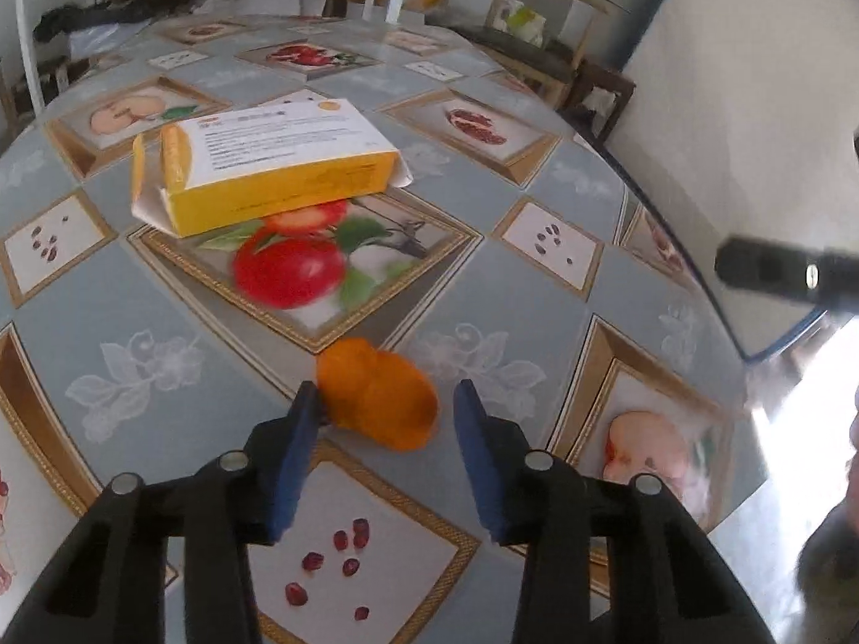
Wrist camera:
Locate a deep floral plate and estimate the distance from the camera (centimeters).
I don't see any deep floral plate in this image.

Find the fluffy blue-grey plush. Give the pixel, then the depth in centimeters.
The camera can't see the fluffy blue-grey plush from here.

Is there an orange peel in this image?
yes

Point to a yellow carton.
[269, 165]

